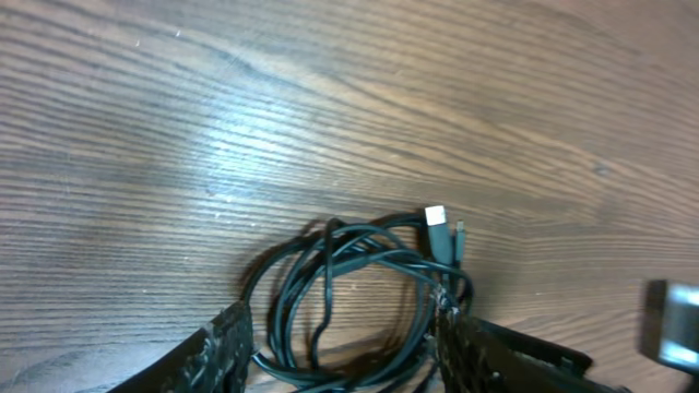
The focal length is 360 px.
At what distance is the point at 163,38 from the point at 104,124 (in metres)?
0.05

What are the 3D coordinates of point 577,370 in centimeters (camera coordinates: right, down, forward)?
(14.3, 11.0, 22.2)

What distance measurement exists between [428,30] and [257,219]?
6.94 inches

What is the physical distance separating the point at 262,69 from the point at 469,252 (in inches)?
7.90

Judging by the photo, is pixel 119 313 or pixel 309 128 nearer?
pixel 119 313

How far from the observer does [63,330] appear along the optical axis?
165 mm

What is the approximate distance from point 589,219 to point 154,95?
388 mm

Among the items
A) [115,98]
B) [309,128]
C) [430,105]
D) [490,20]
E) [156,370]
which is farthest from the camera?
[490,20]

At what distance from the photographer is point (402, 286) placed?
25.2cm

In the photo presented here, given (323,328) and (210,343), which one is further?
(323,328)

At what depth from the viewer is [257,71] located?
0.20 metres

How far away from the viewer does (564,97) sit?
0.32 m

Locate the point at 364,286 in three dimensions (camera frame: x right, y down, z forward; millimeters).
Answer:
(9, 60, 238)

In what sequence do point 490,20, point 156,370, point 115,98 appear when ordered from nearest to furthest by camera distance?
1. point 156,370
2. point 115,98
3. point 490,20

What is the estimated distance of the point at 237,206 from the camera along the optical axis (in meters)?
0.20

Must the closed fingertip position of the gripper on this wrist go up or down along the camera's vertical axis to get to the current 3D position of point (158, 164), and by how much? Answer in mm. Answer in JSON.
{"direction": "up", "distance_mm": 50}

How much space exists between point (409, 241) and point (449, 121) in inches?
3.69

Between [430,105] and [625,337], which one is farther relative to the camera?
[625,337]

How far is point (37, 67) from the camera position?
155 millimetres

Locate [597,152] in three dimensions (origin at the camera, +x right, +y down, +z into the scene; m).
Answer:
(0.248, -0.045, 0.353)

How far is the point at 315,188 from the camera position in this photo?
0.22 meters

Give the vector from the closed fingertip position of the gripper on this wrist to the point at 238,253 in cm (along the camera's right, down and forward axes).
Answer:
(-6.2, -0.2, 10.4)

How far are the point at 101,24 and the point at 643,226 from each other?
526 millimetres

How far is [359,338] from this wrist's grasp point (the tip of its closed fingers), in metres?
0.16

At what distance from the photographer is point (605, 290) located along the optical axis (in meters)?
0.37

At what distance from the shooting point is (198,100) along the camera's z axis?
185 mm

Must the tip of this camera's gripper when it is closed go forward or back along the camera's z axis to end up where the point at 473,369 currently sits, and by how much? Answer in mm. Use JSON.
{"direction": "back", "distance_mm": 24}
